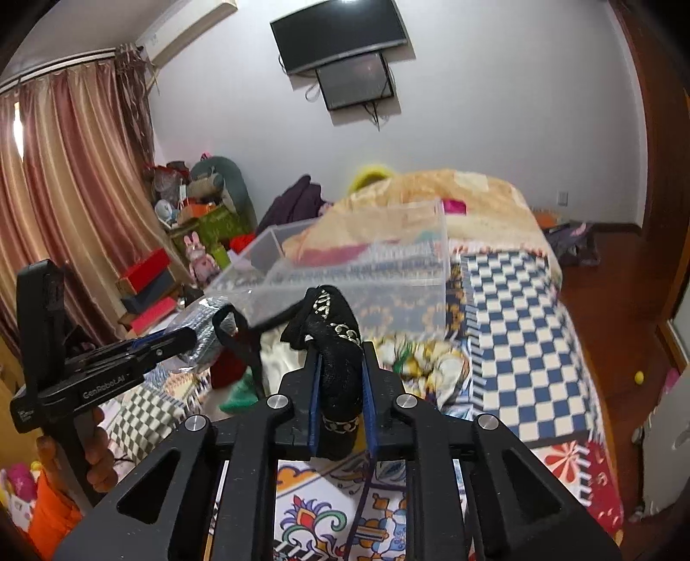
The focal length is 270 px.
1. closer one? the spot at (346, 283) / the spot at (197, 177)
The spot at (346, 283)
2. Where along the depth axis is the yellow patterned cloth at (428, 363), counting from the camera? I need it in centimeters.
19.7 cm
